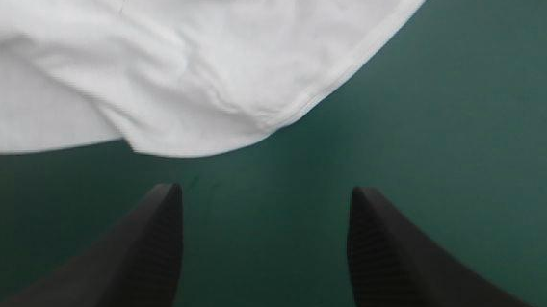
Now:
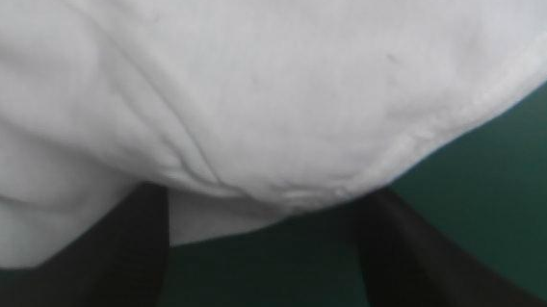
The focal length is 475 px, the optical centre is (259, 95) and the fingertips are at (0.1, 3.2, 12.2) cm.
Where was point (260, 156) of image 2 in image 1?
[247, 93]
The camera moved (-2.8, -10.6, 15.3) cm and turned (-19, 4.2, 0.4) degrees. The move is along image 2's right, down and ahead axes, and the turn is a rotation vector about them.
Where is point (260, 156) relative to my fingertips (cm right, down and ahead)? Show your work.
Match in image 1: (247, 93)
Lens distortion: small
Corrected for the turn = (247, 93) rotated by (19, -4.2, -0.4) degrees = (209, -71)
Parallax in y = -71 - 156 = -227 px
Pixels from centre = -71 - 95 = -166 px
Depth = (focal length * move down - pixels from centre * move ahead) / parallax = (475 * (-10.6) - (-166) * 15.3) / (-227) = (-5035 - (-2539.8)) / (-227) = -2495.2 / (-227) = 11.0 cm
Right of the camera = (x - centre x) * depth / focal length = (260 - 259) * 11.0 / 475 = 0.0 cm
Down from the camera = (y - centre y) * depth / focal length = (156 - 95) * 11.0 / 475 = 1.4 cm
From the fingertips = (right, down, depth) - fingertips = (0.0, 1.4, 11.0) - (0.1, 3.2, 12.2) = (-0.1, -1.8, -1.2) cm
If I closed now, would that point be between the fingertips? no
